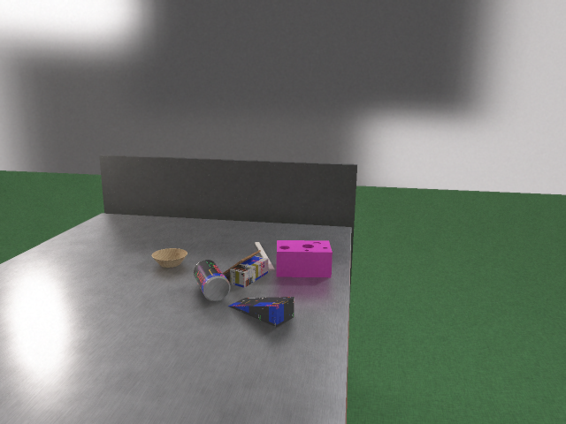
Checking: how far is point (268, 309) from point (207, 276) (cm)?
19 cm
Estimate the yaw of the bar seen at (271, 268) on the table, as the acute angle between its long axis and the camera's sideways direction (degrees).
77 deg
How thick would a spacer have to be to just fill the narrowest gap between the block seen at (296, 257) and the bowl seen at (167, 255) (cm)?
26 cm
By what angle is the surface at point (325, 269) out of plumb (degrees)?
0 deg
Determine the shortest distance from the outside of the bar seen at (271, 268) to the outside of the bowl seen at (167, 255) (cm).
22 cm
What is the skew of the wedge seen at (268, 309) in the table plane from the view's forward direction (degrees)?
51 deg
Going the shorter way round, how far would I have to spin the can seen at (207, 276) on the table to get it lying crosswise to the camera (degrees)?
68 deg
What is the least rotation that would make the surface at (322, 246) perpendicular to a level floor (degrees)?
89 deg
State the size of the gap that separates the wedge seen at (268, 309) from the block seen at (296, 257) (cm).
15 cm
